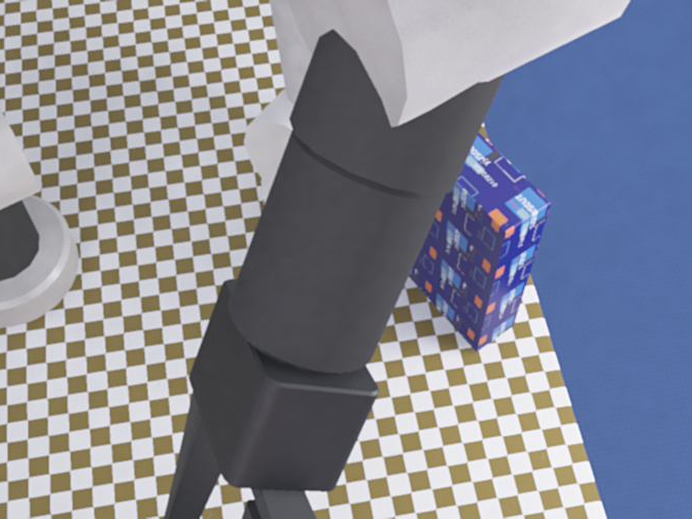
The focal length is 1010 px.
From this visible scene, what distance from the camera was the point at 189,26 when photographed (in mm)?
941

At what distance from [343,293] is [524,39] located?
10.4 cm

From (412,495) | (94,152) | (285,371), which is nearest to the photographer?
(285,371)

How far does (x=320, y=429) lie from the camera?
14.44 inches

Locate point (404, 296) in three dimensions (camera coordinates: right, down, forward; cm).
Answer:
(4.6, 2.9, 79.5)

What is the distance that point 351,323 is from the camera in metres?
0.354

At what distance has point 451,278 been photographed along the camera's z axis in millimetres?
732

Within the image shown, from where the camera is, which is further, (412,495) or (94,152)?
(94,152)

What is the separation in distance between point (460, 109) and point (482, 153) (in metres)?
0.336

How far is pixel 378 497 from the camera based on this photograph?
0.712 m

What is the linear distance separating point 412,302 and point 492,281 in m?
0.126

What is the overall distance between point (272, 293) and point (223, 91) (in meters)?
0.579

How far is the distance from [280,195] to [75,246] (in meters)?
0.498

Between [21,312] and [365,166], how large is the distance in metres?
0.512

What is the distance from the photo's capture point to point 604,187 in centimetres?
198.6

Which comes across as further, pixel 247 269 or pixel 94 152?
pixel 94 152

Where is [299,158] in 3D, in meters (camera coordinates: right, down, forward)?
(-0.016, -0.034, 0.339)

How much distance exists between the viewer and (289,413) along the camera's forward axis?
0.357 meters

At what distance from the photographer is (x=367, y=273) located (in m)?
0.344

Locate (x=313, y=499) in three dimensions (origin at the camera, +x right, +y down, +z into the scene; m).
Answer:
(-0.023, 0.169, 0.712)

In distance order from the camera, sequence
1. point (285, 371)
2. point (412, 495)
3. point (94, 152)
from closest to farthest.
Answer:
point (285, 371), point (412, 495), point (94, 152)

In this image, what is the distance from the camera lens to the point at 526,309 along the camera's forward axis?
788 millimetres
